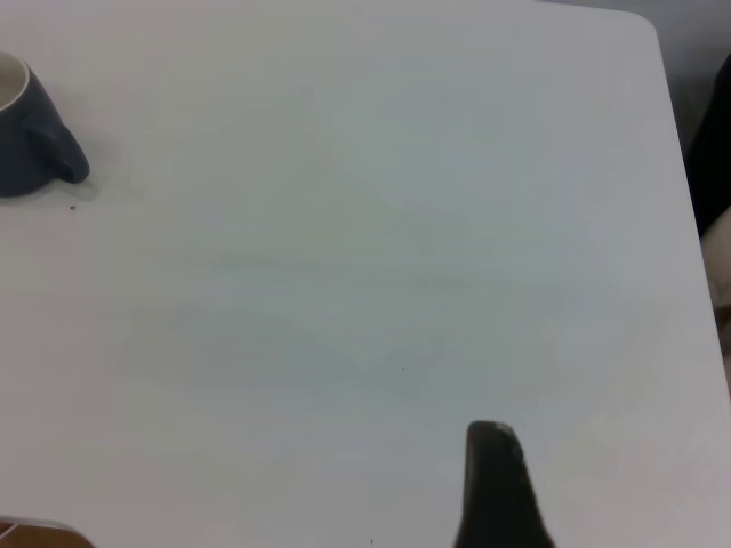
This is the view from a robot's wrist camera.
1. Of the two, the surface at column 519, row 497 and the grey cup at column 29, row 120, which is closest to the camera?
The surface at column 519, row 497
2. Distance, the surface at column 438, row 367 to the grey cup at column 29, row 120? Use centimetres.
About 34.7 centimetres
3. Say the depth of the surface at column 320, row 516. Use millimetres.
About 448 millimetres
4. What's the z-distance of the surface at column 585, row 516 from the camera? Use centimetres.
About 45.7 centimetres
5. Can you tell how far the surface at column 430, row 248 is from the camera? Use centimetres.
About 56.0 centimetres
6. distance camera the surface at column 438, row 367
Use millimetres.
About 506 millimetres
